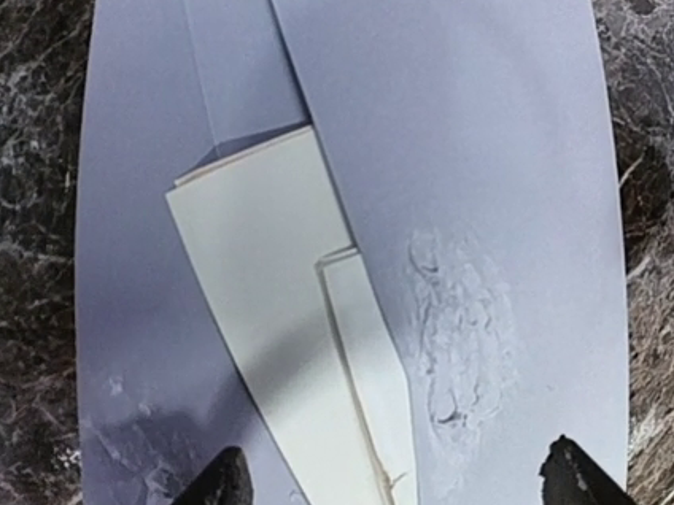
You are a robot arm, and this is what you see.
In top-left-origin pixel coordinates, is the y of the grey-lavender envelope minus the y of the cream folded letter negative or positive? negative
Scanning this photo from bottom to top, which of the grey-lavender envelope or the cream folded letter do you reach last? the grey-lavender envelope
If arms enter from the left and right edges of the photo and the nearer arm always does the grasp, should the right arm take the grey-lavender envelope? yes
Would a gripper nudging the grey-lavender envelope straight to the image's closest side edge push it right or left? right
